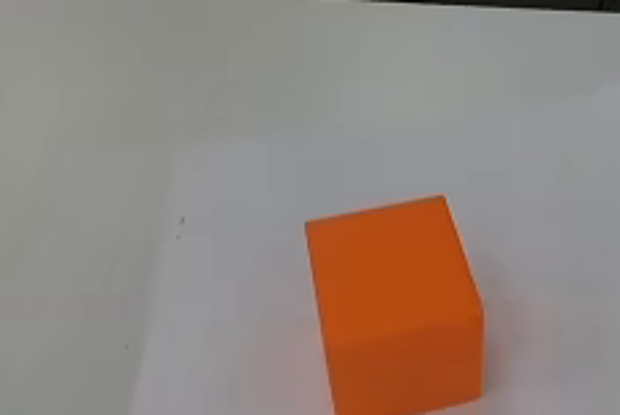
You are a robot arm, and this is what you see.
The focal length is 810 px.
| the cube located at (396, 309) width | 0.082m |
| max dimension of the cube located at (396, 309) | 0.118m |
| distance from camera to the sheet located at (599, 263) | 0.536m |
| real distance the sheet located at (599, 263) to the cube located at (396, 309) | 0.174m |
